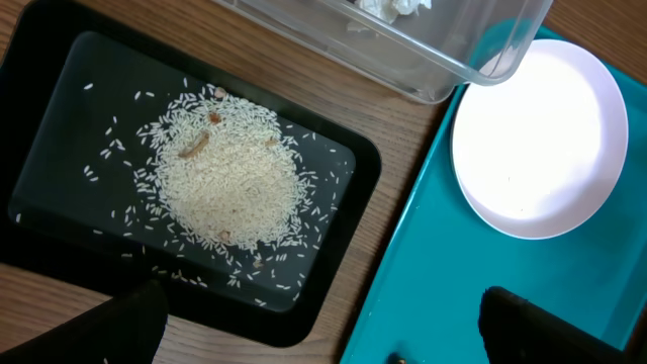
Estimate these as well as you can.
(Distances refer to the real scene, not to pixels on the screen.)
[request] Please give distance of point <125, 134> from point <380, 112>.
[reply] 8.5 inches.
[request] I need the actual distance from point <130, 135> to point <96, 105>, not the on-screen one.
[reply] 1.3 inches.
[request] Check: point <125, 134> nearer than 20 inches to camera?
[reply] Yes.
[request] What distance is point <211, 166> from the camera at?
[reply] 10.7 inches.
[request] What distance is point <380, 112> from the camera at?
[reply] 11.8 inches.
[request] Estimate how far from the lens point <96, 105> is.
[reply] 10.2 inches.
